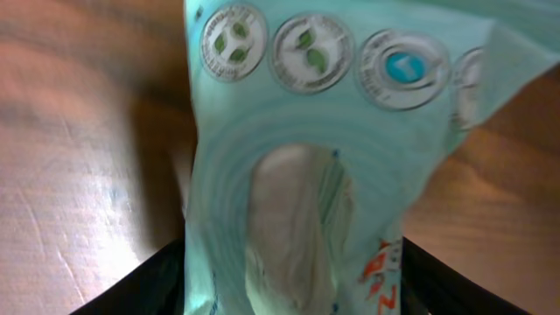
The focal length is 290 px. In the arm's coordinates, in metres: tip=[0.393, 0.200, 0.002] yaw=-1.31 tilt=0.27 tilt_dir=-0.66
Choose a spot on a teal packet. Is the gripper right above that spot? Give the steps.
Teal packet: pixel (366, 79)
Where the gripper would land: (271, 244)
Offset right in the image ≈ 0.023 m
Offset up in the image ≈ 0.059 m
Image right, in the arm's axes = (cos(yaw), sin(yaw)) = (cos(-1.31), sin(-1.31)) = (0.258, -0.966)
Image up, in the arm's axes = (-sin(yaw), cos(yaw)) = (0.966, 0.258)
Move = offset right · image right + offset up · image up = 0.023 · (0.258, -0.966) + 0.059 · (0.966, 0.258) = (0.063, -0.007) m
Target = tip + move = (0.393, 0.200) + (0.063, -0.007) = (0.456, 0.193) m
Distance to move = √(0.063² + (-0.007)²) = 0.063 m
Lined up (within 0.02 m)? 0.063 ≥ 0.02, so no
